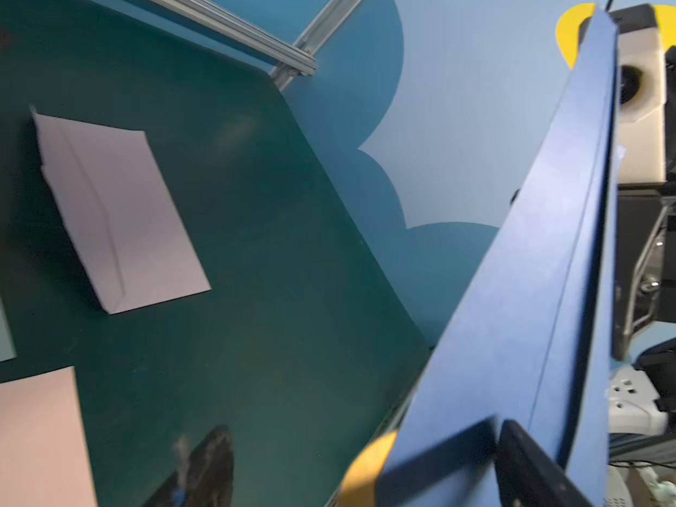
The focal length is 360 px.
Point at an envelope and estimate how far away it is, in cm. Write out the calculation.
Pixel: (122, 222)
Edge pixels: (79, 122), (157, 302)
Span in the image = sqrt((157 - 79)^2 + (302 - 122)^2) = 196 px
Physical span ≈ 20.7 cm
Distance from the camera = focal length * physical span / span in the image = 360 * 20.7 / 196 = 38.0 cm
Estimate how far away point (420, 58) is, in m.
0.74
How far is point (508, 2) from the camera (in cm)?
66.0
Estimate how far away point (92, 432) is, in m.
0.28
